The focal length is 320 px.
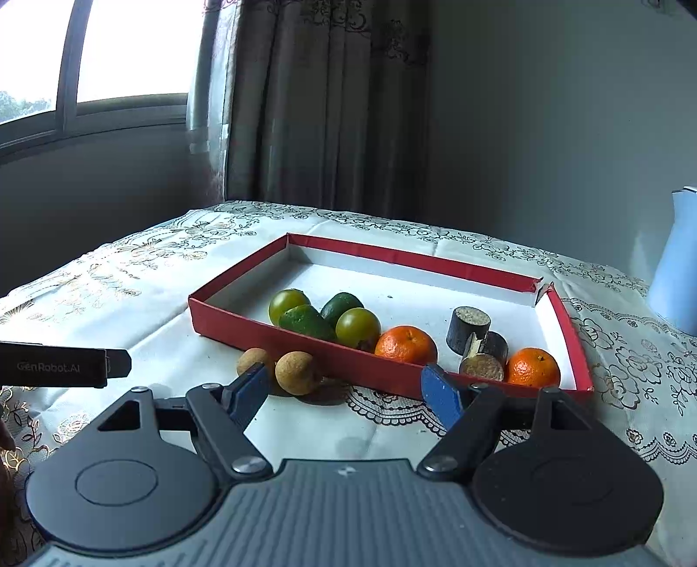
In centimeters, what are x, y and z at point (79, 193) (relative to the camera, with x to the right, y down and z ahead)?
(-67.3, -24.6, 59.7)

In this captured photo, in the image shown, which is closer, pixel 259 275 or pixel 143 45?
pixel 259 275

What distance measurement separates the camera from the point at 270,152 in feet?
2.402

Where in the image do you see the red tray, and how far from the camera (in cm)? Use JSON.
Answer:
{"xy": [436, 262], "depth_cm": 35.3}

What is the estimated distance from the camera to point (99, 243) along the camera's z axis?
0.678m

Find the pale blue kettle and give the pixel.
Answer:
(680,257)

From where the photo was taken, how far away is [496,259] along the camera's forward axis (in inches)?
19.03

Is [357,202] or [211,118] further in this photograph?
[357,202]

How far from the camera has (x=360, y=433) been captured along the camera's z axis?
180 mm

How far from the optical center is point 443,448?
6.1cm

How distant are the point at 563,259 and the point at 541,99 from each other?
0.732m

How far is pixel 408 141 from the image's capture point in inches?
46.78

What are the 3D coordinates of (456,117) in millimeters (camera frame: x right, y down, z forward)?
(433, -667, 1083)

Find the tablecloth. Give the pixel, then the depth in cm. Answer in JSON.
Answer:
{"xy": [305, 428], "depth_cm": 18.0}

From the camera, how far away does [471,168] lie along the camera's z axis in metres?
1.109

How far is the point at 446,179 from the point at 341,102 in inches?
21.61

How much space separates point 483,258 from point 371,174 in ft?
2.560

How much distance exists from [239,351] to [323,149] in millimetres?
778

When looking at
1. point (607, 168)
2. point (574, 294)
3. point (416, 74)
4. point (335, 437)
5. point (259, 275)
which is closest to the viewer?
point (335, 437)

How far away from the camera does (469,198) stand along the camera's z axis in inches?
45.23
